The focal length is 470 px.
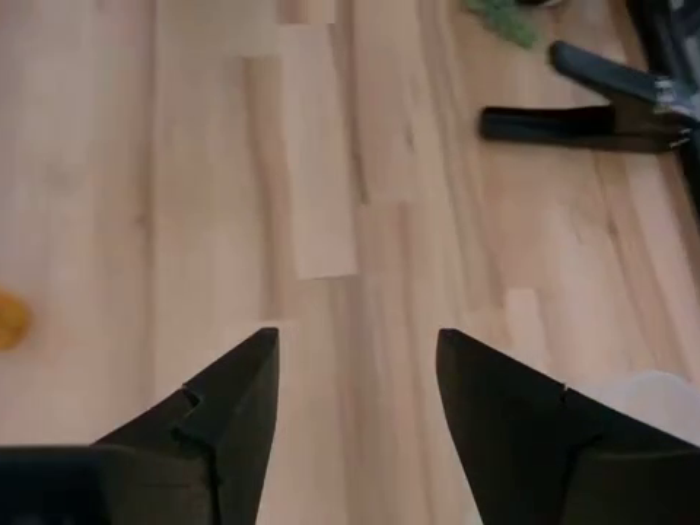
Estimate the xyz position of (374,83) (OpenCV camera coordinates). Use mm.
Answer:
(18, -137, 365)

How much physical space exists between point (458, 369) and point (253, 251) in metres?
0.24

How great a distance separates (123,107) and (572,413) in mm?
360

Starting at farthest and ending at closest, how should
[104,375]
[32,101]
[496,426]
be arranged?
[32,101] > [104,375] > [496,426]

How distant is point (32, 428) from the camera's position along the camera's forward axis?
0.27 metres

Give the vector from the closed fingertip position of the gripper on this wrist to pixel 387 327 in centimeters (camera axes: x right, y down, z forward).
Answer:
(2.0, 2.3, 20.2)

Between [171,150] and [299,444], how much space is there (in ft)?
0.72

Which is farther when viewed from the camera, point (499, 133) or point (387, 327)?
point (499, 133)

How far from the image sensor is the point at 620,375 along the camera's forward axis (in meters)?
0.32

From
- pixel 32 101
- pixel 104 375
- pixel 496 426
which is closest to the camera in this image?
pixel 496 426

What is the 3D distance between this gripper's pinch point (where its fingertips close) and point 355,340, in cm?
20.0

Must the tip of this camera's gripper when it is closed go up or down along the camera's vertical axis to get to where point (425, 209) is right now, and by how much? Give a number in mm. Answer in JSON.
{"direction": "up", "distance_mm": 57}

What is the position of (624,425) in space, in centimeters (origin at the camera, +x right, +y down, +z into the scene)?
(3.7, 2.2, 6.5)

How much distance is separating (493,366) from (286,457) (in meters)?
0.23

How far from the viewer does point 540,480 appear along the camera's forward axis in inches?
2.67

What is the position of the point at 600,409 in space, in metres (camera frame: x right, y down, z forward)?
(0.036, 0.021, 0.070)

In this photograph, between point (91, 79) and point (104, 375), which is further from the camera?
point (91, 79)

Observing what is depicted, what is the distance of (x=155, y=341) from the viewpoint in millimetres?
291

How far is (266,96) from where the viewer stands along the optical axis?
0.35 m

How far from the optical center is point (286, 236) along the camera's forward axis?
0.32 m

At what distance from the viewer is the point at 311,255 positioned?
320 millimetres

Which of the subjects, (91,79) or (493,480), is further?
(91,79)

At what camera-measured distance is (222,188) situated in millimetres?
327

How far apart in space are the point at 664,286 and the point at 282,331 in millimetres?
270

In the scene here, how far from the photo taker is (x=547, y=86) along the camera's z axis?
1.257 feet

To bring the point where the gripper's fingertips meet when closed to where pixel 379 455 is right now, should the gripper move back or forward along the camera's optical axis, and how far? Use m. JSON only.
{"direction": "forward", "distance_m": 0.178}

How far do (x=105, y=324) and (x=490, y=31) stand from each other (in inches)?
14.47
